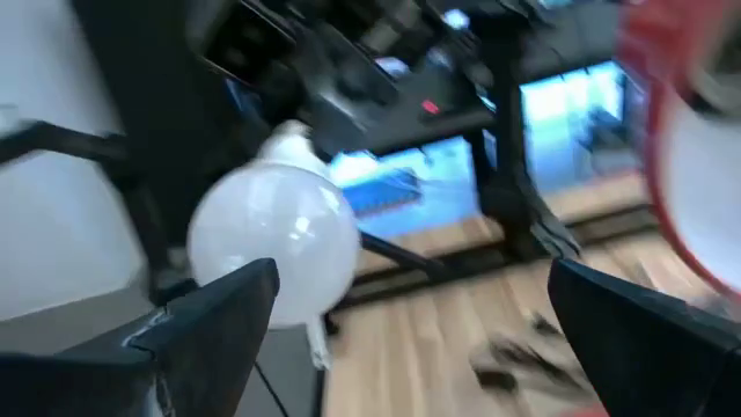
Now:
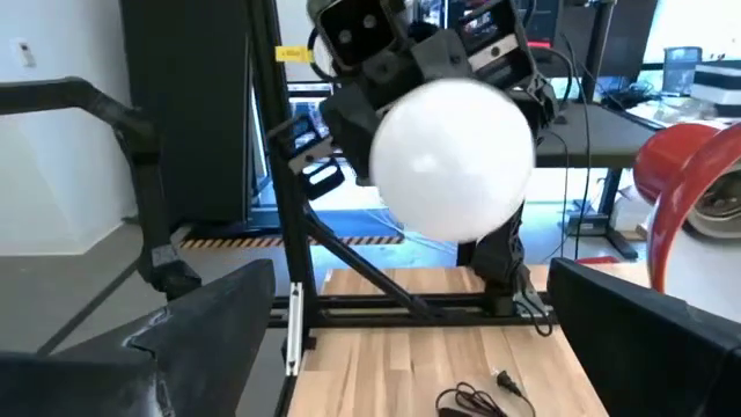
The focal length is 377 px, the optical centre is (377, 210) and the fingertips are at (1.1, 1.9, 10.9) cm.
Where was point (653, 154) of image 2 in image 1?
[639, 25]
